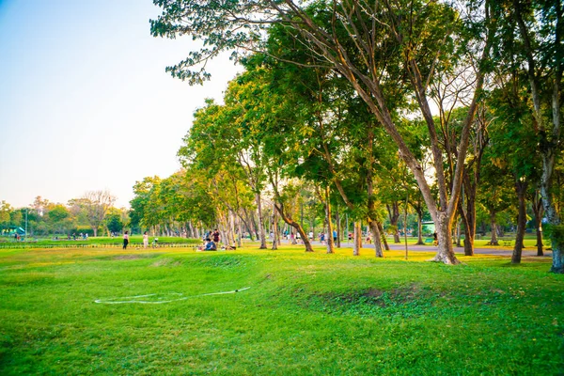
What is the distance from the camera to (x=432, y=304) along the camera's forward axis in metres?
8.18

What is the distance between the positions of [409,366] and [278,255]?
16442 millimetres

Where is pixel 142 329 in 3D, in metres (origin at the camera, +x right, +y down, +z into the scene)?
(-2.95, 2.99, 8.56)

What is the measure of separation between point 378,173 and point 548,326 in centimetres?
1601

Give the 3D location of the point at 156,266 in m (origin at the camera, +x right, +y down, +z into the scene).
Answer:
(-6.73, 4.21, 21.69)

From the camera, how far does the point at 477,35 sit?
49.2 ft

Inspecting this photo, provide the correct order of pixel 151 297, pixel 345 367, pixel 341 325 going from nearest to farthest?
1. pixel 345 367
2. pixel 341 325
3. pixel 151 297

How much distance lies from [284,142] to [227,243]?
2498 cm

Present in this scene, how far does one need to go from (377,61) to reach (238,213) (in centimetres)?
2357

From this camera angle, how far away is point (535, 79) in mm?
14148

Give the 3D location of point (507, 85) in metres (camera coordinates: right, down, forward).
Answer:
(8.83, -4.04, 15.88)

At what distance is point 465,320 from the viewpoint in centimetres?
704

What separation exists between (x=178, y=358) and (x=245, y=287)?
22.8 ft

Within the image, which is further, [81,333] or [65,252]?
[65,252]

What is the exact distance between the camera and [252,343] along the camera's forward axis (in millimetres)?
7402

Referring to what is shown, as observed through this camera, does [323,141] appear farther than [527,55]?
Yes

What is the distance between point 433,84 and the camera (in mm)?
20500

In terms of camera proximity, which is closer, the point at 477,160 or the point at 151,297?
the point at 151,297

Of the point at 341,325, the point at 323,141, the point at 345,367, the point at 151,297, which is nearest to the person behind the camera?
the point at 345,367

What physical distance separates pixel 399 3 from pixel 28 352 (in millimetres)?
15252

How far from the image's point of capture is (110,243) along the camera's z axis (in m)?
54.8

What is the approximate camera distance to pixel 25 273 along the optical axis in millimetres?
18656

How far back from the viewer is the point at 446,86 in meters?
20.8
